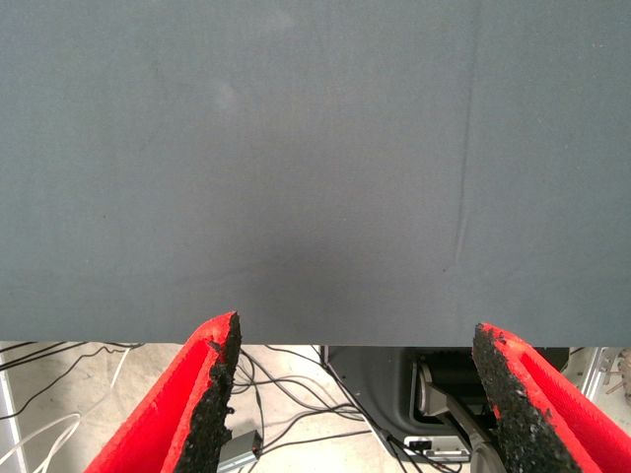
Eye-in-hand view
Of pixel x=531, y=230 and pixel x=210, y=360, pixel x=210, y=360 is higher.
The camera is 0.276 metres above the work surface.
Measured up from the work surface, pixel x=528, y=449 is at 0.217 metres.
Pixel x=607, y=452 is 0.224 metres above the work surface.
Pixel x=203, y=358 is 0.204 metres above the work surface.
